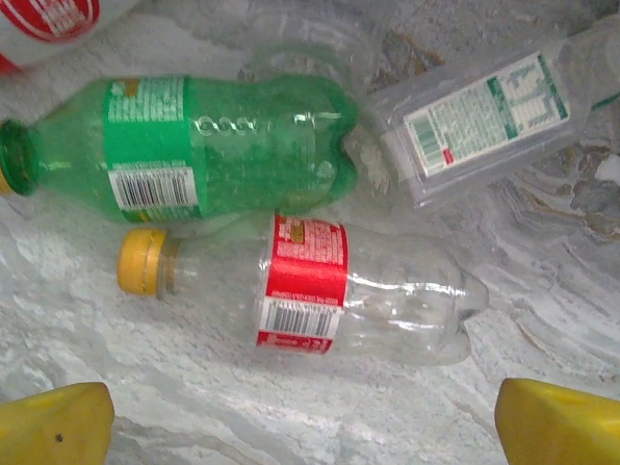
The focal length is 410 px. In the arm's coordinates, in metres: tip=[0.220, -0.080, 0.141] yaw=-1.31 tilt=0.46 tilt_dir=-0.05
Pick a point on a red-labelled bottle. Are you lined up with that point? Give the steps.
Red-labelled bottle: at (31, 21)
Where the gripper would land: (275, 334)
Error right in the picture ≈ -0.098 m
Error up in the picture ≈ 0.128 m
Picture right, in the arm's axes = (cos(yaw), sin(yaw)) = (cos(-1.31), sin(-1.31)) = (0.258, -0.966)
Picture up, in the arm's axes = (-sin(yaw), cos(yaw)) = (0.966, 0.258)
Move = error right × picture right + error up × picture up = -0.098 × (0.258, -0.966) + 0.128 × (0.966, 0.258) = (0.098, 0.128) m
Goal = tip + move = (0.220, -0.080) + (0.098, 0.128) = (0.318, 0.048) m
Distance to move = √(0.098² + 0.128²) = 0.161 m
Lined up (within 0.02 m)? 0.161 ≥ 0.02, so no
